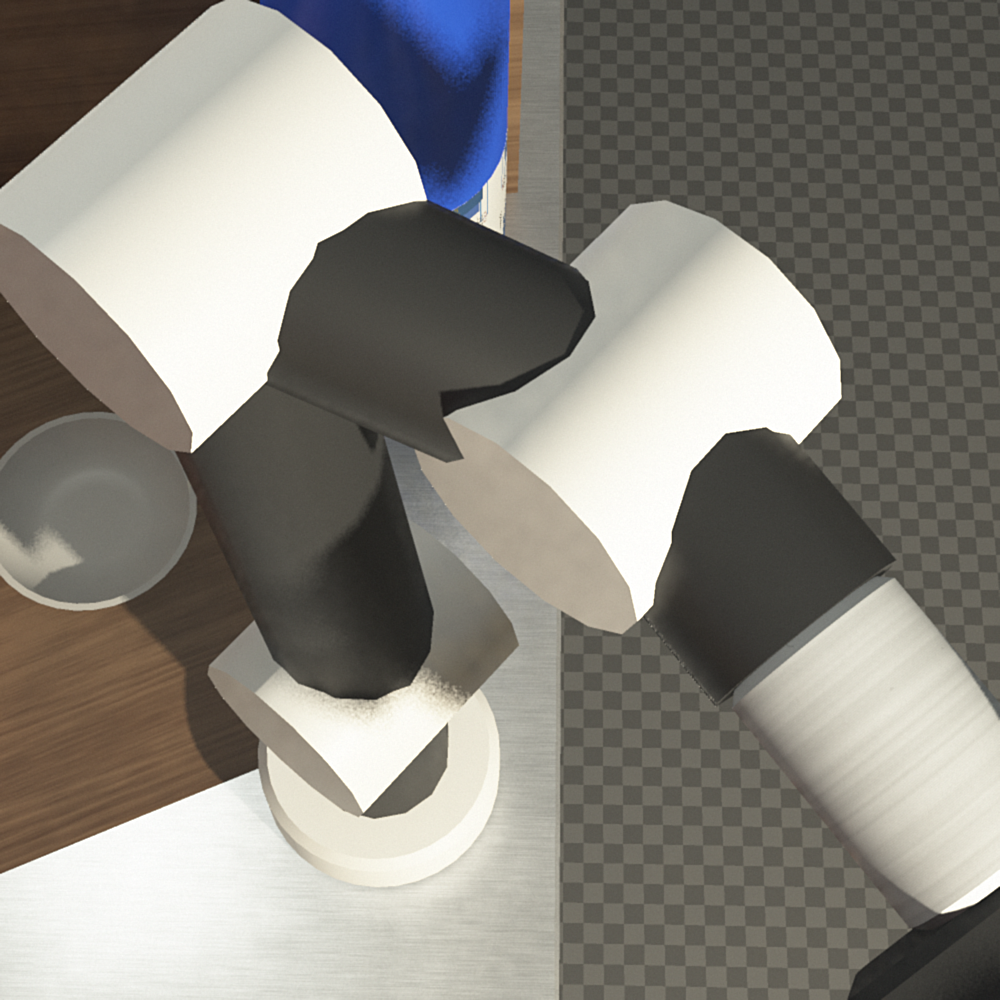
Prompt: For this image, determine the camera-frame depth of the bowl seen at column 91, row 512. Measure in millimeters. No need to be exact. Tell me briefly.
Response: Close to 875 mm.

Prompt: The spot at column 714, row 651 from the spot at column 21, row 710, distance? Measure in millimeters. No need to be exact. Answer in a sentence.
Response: They're about 451 mm apart.

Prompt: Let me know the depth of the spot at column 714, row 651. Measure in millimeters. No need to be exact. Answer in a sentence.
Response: It's about 473 mm away.

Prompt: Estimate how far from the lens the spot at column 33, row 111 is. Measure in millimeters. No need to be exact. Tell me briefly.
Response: About 837 mm from the camera.

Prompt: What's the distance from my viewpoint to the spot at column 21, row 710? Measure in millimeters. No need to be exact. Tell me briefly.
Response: Looks like 843 mm.

